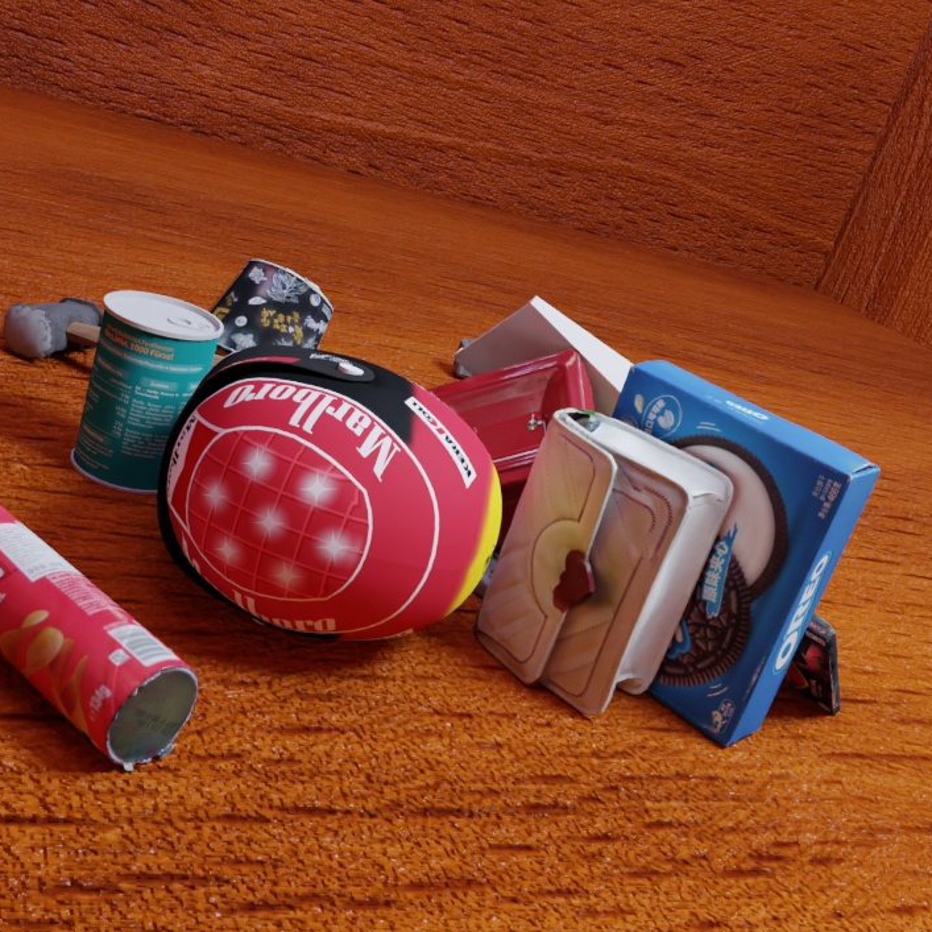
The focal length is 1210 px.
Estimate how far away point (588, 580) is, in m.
0.861
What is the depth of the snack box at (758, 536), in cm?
93.6
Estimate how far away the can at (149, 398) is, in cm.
102.5
